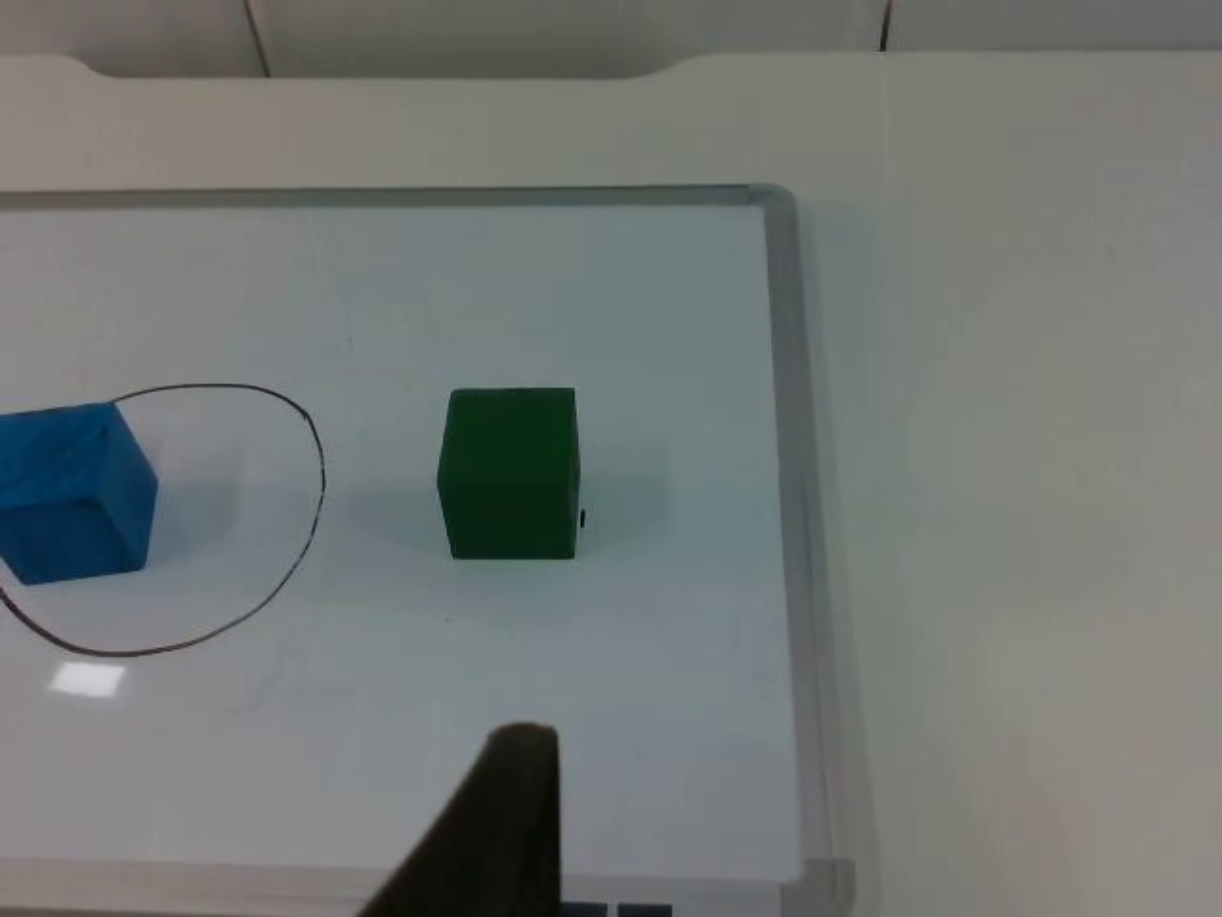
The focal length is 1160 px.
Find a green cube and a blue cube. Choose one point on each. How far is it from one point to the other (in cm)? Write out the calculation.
Green cube: pixel (510, 474), depth ≈ 42.2 cm
Blue cube: pixel (75, 490), depth ≈ 43.0 cm
Gap across the image ≈ 16.0 cm
Depth gap = 43.0 - 42.2 = 0.8 cm
Distance = √(gap across the image² + depth gap²) = √(16.0² + 0.8²) = 16.0 cm
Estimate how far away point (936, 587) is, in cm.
44.6
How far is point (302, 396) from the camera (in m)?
0.53
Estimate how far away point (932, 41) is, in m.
0.71
